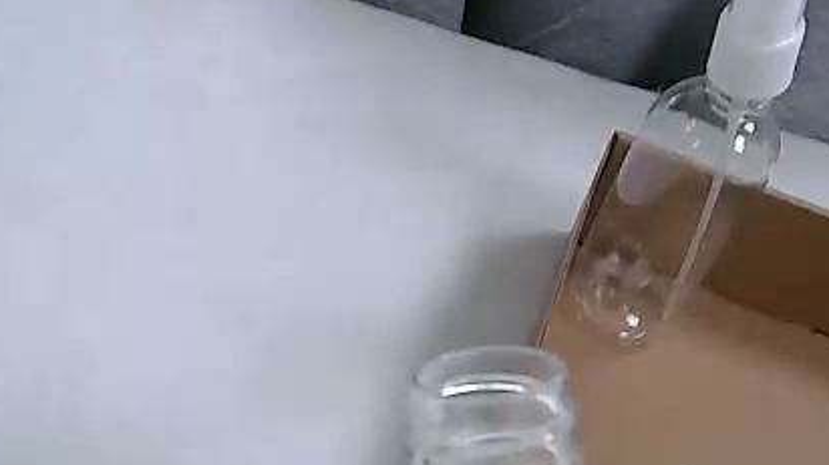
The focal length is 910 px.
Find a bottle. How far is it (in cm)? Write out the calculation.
Pixel: (707, 145)
Edge pixels: (656, 101), (774, 163)
Apparent span = √((774 - 656)² + (163 - 101)²) = 133 px
Physical span ≈ 3.9 cm
Depth = focal length × physical span / apparent span = 910 × 3.9 / 133 = 26.7 cm
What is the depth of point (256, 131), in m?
0.36
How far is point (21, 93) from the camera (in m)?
0.34
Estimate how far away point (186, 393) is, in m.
0.28
